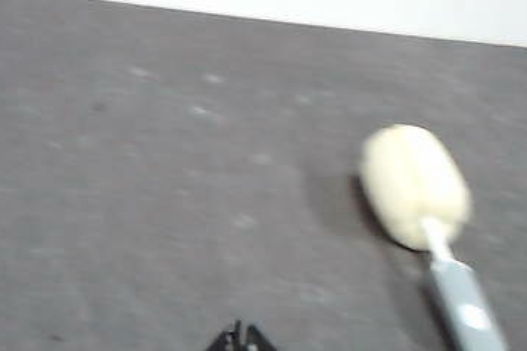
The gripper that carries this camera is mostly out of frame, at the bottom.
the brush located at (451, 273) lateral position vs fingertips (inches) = right: 4.2
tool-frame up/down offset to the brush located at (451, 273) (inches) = down: 3.0
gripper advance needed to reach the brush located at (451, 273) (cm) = 19.3
